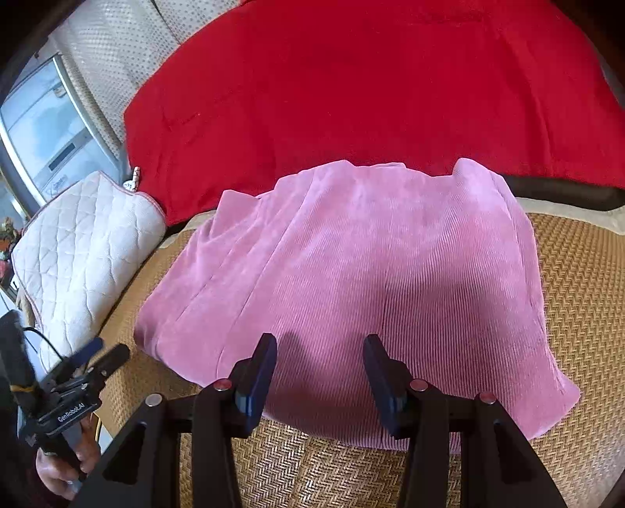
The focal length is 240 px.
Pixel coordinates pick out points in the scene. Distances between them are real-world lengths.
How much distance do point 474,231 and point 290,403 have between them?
17.4 centimetres

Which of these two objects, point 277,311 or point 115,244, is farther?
point 115,244

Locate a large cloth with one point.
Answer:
[371,90]

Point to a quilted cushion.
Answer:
[86, 258]

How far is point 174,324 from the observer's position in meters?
0.188

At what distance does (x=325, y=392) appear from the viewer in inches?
4.72

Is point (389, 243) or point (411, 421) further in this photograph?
point (389, 243)

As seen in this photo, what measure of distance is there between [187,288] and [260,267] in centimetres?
8.8

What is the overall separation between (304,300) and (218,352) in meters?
0.074

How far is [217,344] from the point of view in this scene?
16.1 cm

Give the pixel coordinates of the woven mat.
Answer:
(578, 297)

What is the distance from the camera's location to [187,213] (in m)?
0.477

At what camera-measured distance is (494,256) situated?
0.134 m

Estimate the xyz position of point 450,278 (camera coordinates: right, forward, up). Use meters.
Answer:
(0.088, 0.140, -0.003)

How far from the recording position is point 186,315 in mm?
192

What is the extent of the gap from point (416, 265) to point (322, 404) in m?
0.109

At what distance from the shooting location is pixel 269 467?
0.126 m

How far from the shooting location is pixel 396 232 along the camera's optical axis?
18.3cm

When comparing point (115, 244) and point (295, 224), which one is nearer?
point (295, 224)

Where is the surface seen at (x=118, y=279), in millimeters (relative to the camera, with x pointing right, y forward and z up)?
(-431, 393, -15)
